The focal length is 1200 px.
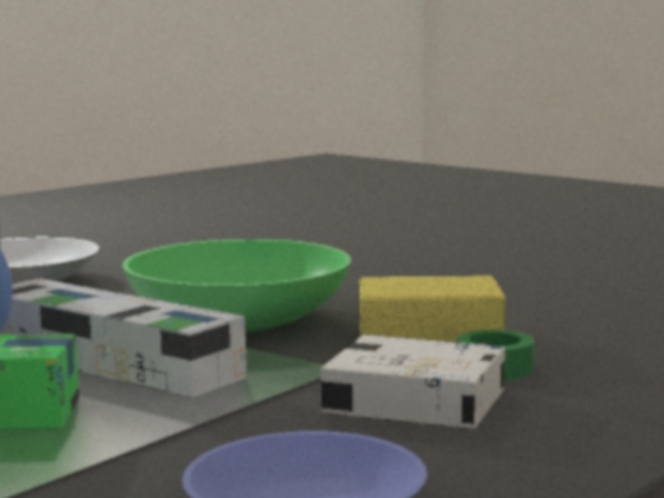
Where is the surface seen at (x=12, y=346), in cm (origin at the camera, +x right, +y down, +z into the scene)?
(-16.9, 5.2, 64.8)

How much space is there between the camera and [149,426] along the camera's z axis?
634mm

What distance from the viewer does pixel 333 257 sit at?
2.876ft

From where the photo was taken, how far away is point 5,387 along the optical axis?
628 millimetres

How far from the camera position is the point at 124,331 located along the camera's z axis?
703 millimetres

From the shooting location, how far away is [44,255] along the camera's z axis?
102.8cm

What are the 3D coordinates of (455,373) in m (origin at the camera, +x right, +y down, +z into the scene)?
(0.066, 0.067, 0.637)

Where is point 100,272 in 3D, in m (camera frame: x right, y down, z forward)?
(-0.194, 0.020, 1.024)

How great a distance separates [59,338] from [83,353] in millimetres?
66

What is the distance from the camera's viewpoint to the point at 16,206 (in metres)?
1.373

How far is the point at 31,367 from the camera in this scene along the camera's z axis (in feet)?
2.055

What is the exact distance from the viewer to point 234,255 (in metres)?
0.916

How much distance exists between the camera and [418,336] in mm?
764
